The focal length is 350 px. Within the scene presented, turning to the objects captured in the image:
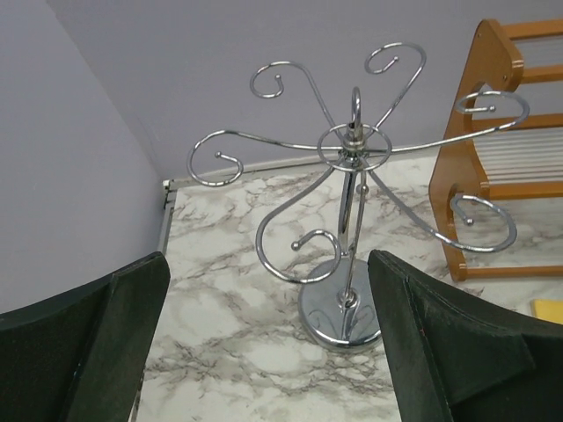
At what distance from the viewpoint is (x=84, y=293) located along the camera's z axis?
94 mm

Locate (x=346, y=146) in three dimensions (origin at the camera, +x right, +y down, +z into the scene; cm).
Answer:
(4.7, -5.3, 26.4)

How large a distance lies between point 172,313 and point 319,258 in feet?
0.83

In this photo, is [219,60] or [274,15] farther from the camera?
[219,60]

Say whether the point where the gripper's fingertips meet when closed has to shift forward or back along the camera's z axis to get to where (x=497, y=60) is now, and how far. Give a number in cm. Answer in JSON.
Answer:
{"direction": "forward", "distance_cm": 20.7}

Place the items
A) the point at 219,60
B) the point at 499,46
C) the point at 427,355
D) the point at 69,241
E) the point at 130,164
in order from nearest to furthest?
the point at 427,355 < the point at 499,46 < the point at 69,241 < the point at 219,60 < the point at 130,164

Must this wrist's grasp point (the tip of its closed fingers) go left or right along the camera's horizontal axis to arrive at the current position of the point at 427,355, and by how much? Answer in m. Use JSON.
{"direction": "right", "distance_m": 0.045}

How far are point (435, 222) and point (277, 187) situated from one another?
0.971ft

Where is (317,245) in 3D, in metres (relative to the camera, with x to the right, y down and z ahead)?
(0.055, 0.051, 0.592)

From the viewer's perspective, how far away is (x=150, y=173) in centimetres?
71.0

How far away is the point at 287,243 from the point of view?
1.981 ft

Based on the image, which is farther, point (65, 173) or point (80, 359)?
point (65, 173)

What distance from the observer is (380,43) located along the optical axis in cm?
54.4

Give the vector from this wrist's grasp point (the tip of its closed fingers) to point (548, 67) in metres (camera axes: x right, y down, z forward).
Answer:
(0.266, -0.164, 0.186)

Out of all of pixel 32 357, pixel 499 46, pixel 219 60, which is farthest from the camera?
pixel 219 60

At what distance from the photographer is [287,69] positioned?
573 millimetres

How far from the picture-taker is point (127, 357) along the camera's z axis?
110 millimetres

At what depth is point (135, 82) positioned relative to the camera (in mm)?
574

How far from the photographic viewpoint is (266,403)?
458 millimetres

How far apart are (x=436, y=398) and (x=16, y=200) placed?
1.465ft

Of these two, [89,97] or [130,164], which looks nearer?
[89,97]

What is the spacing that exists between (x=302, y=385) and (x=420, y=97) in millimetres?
524

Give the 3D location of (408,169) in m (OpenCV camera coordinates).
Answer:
(0.241, -0.090, 0.668)

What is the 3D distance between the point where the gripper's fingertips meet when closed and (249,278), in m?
0.43

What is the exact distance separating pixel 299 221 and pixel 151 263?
503 millimetres

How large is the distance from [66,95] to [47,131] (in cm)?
7.8

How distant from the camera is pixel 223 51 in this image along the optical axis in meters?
0.54
